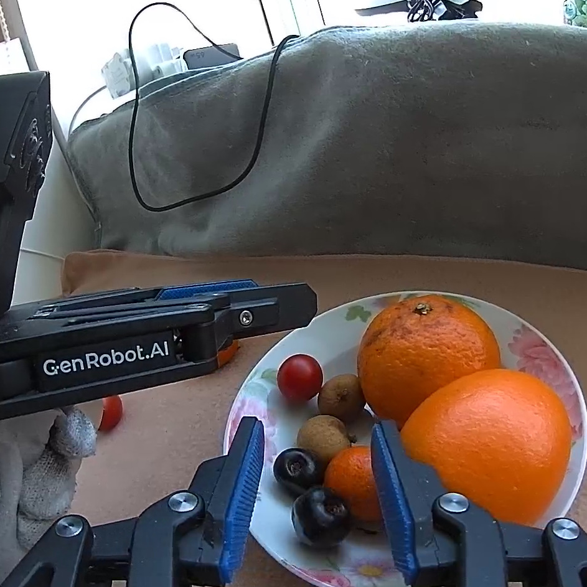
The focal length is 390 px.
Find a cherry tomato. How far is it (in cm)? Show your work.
Location: (299, 376)
Endpoints: (278, 390), (320, 366)
Size in pixels = sqrt((320 - 278)^2 + (390 - 366)^2) = 48 px
Physical size: about 2.5 cm
Distance = focal length * physical size / size in pixels = 390 * 2.5 / 48 = 20.3 cm
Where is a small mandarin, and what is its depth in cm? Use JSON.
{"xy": [353, 480], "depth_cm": 14.7}
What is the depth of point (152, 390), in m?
0.272
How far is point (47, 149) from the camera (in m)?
0.127
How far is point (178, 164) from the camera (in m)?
0.313
